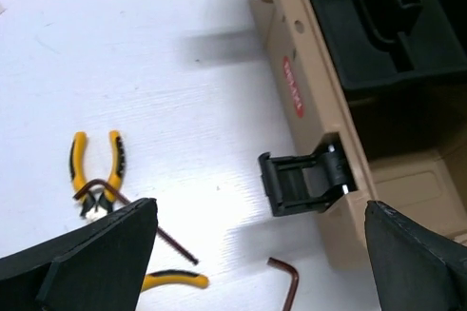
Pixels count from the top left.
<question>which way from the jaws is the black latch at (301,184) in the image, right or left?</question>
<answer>right</answer>
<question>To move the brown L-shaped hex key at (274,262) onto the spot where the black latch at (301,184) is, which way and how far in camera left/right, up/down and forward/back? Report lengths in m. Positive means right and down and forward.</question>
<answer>[0.023, -0.092, -0.095]</answer>
